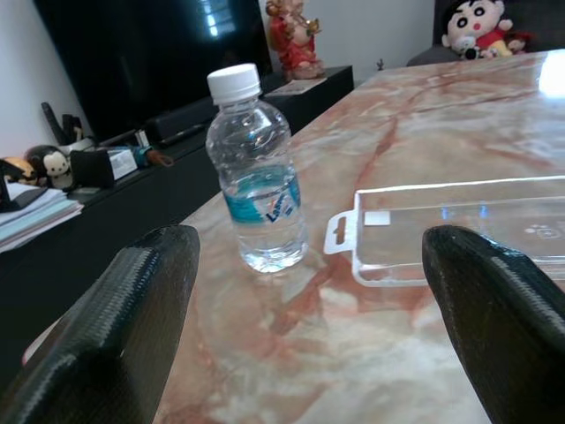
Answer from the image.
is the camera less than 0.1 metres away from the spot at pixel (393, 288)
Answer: No
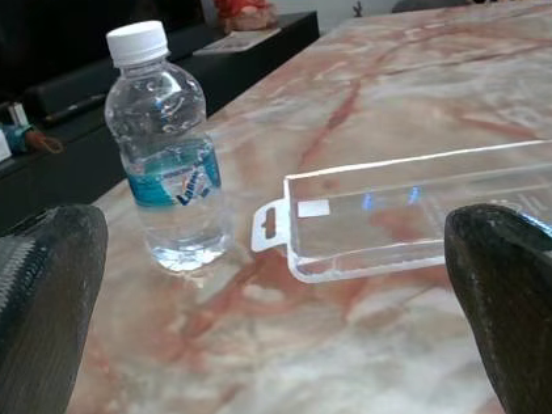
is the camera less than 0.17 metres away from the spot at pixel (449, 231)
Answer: Yes
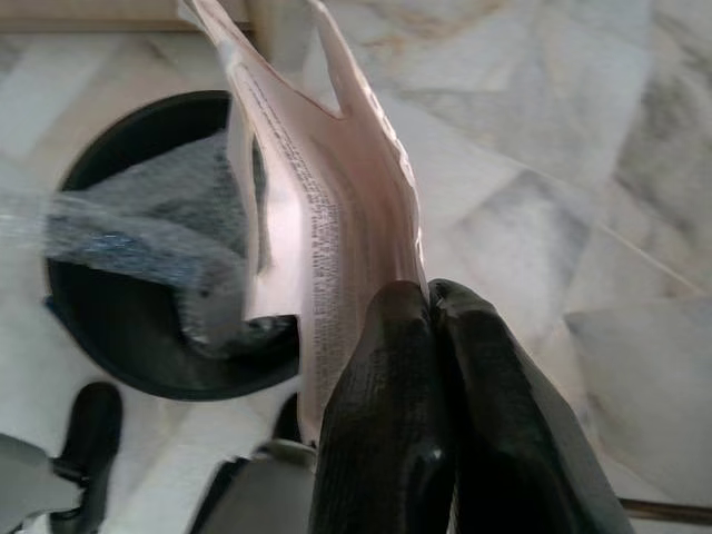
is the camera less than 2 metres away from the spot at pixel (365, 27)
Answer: Yes
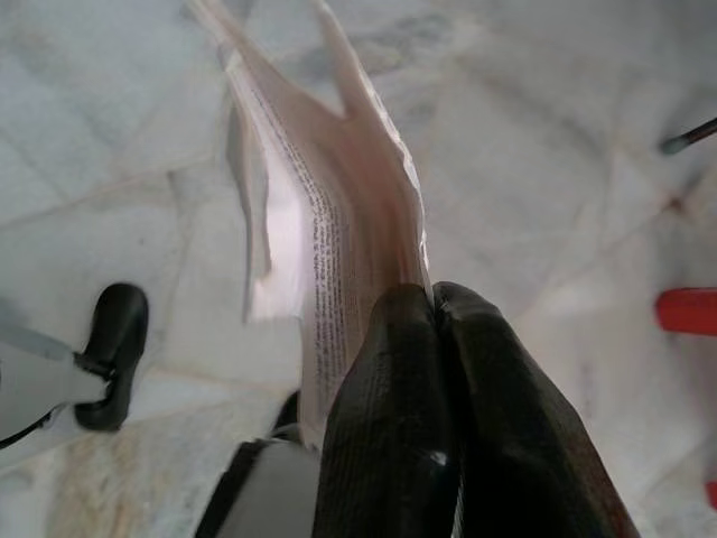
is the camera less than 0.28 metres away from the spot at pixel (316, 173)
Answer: Yes
